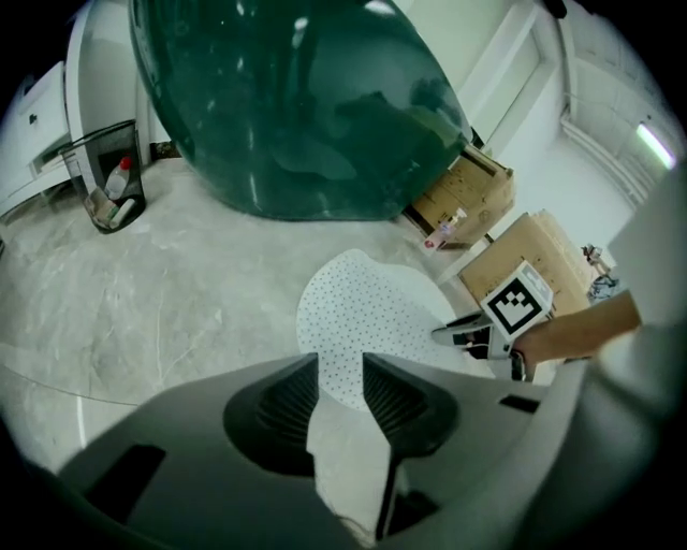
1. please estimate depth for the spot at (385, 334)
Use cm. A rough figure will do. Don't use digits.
thirty-six centimetres
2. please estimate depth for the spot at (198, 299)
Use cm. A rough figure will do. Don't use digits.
twenty-five centimetres
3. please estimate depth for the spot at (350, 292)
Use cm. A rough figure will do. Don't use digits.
forty centimetres
